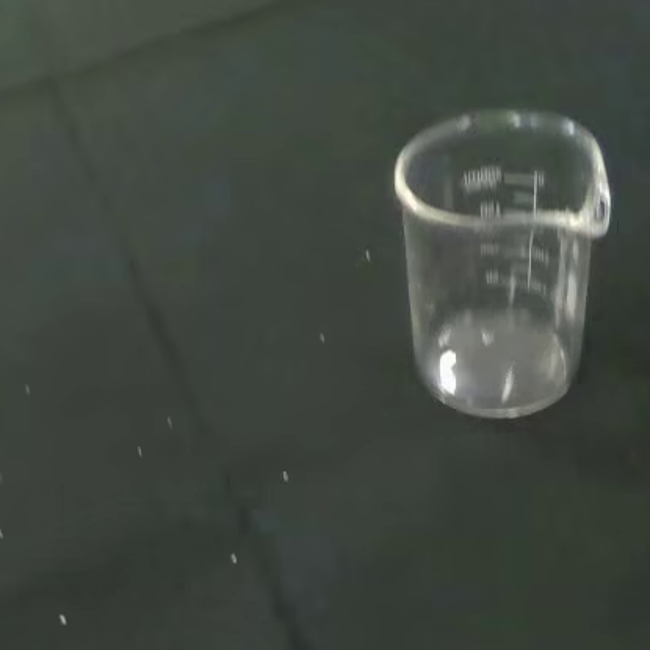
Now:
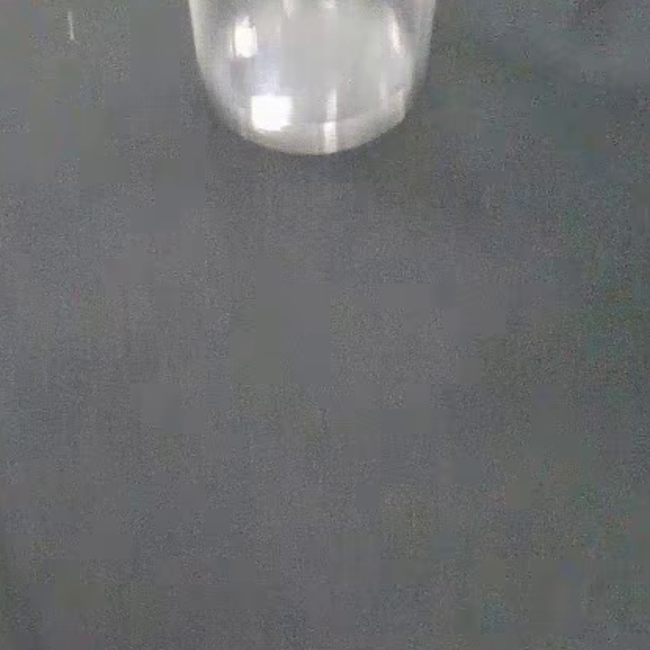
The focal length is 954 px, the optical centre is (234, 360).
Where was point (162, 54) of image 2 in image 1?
[388, 343]
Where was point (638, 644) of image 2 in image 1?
out of view
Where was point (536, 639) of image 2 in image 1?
out of view
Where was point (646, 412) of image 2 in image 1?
out of view
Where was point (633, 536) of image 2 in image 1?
out of view
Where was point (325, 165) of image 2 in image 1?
[514, 424]
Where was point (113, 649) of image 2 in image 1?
out of view
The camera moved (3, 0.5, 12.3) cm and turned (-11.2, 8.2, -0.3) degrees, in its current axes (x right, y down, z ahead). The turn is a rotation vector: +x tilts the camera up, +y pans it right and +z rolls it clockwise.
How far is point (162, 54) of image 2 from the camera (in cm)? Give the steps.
Match in image 1: (388, 343)
Lens distortion: small
With the camera's turn undone = (388, 343) rotated by (11.2, -8.2, 0.3) degrees = (252, 155)
Shift in y = 155 - 54 = 101 px
Pixels from centre = 155 - 360 = -205 px
Depth = (focal length × move down - pixels from centre × move ahead) / shift = (954 × 0.5 - (-205) × 12.3) / 101 = (477 - (-2521.5)) / 101 = 2998.5 / 101 = 29.7 cm
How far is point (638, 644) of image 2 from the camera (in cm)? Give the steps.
Match in image 1: out of view, so can't triangulate
Depth by eye ≈ 18.8 cm
